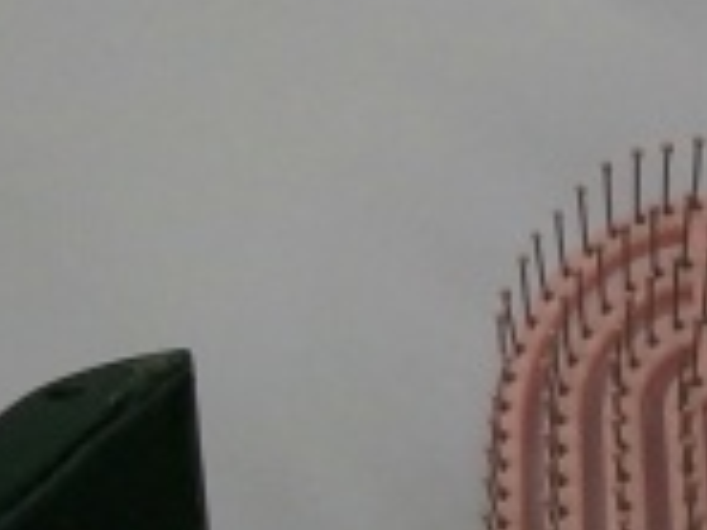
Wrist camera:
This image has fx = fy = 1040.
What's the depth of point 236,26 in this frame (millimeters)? About 245mm from the camera.
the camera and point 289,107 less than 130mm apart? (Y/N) N
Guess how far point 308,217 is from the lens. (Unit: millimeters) Close to 209mm.
